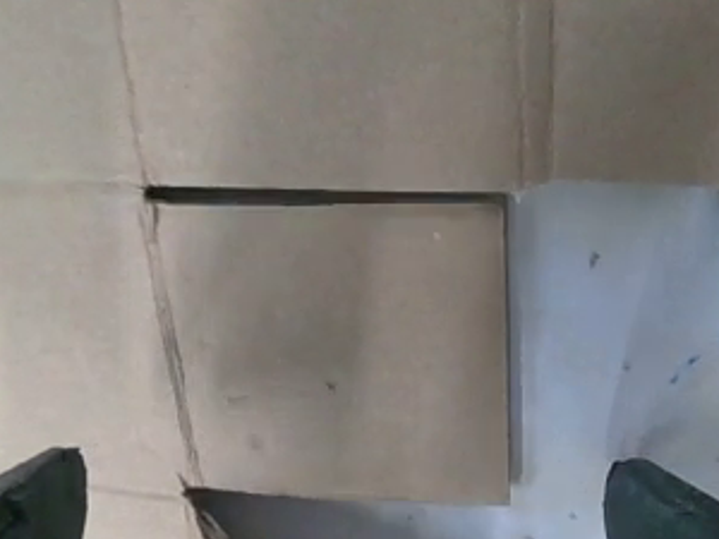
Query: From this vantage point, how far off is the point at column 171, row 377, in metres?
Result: 0.174 m.
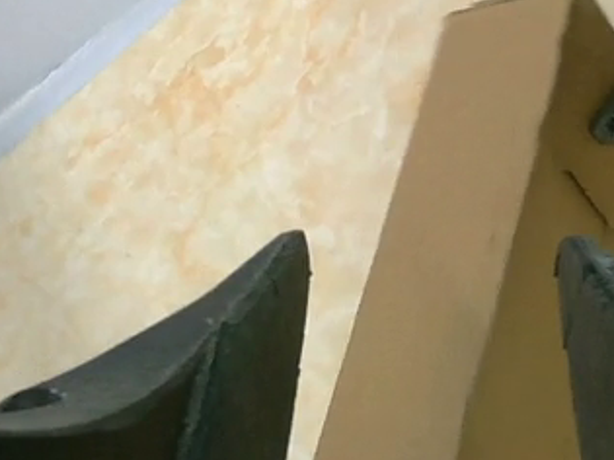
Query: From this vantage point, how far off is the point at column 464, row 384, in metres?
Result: 0.237 m.
